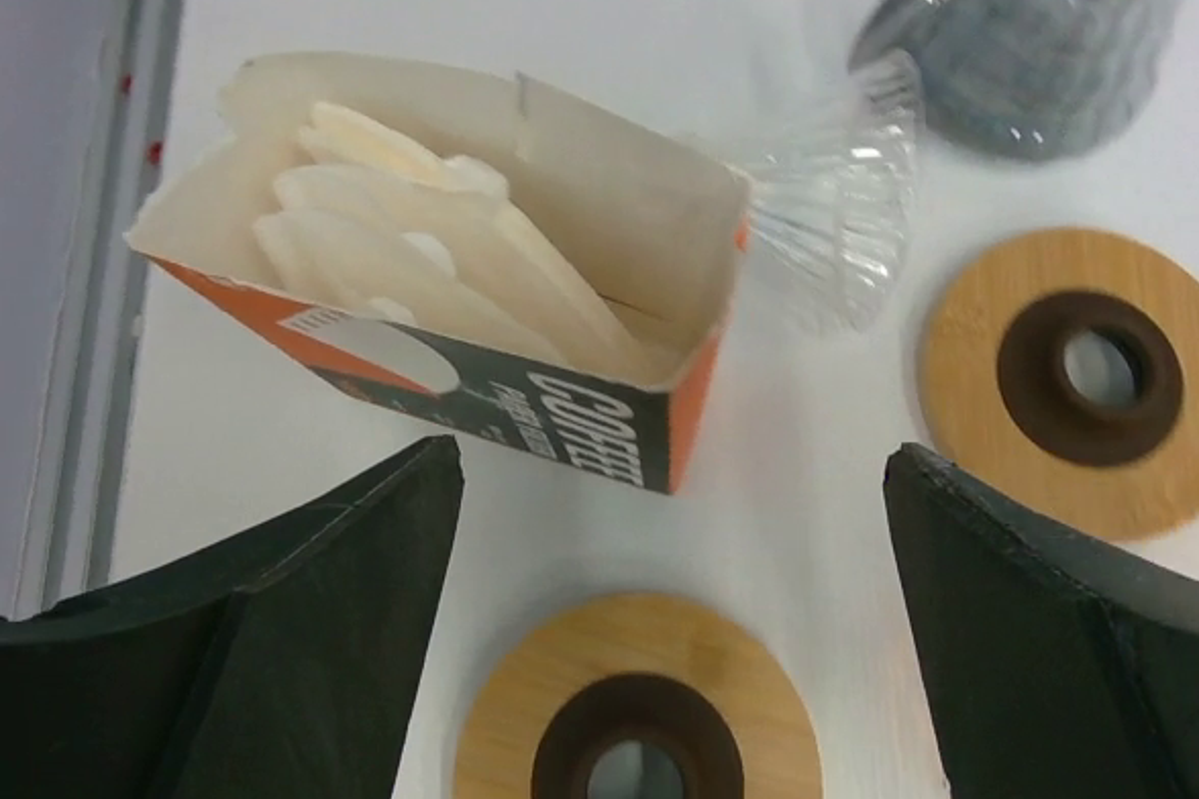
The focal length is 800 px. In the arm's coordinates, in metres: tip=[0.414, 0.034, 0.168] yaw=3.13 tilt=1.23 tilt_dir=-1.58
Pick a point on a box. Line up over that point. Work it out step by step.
Box: at (645, 212)
Spot straight below the gripper: (676, 558)
Offset right in the image ≈ -0.007 m
Offset up in the image ≈ 0.080 m
Image right, in the arm's axes = (cos(yaw), sin(yaw)) = (cos(3.13), sin(3.13)) = (-1.000, 0.012)
Image up, in the arm's axes = (-sin(yaw), cos(yaw)) = (-0.012, -1.000)
Move = offset right · image right + offset up · image up = -0.007 · (-1.000, 0.012) + 0.080 · (-0.012, -1.000) = (0.006, -0.080) m
Goal = tip + move = (0.414, 0.034) + (0.006, -0.080) = (0.420, -0.046) m
Distance to move = √(0.006² + (-0.080)²) = 0.080 m
Lined up before the move (within 0.02 m)? 0.080 ≥ 0.02, so no
